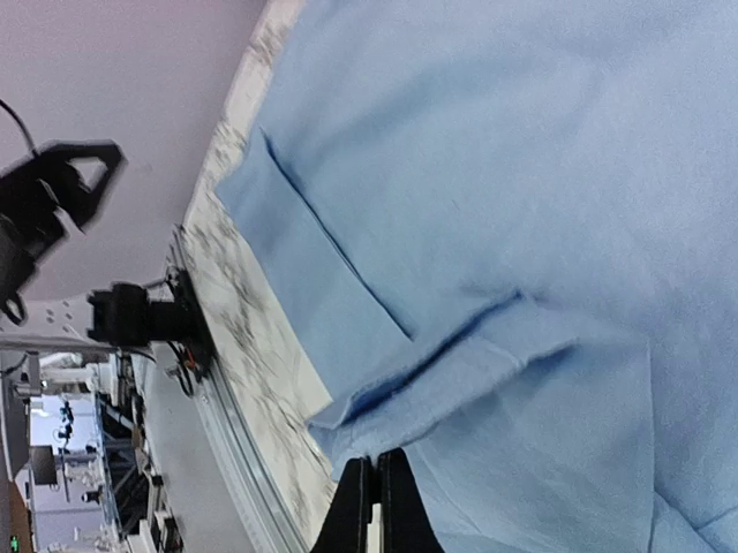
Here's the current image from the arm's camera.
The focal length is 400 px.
point (331, 380) depth (from camera) (mm):
284
Euclidean point (646, 387)–point (61, 487) (mm):
3656
camera range to point (127, 98) (mm):
499
point (646, 387) vs point (505, 204) closest:
point (646, 387)
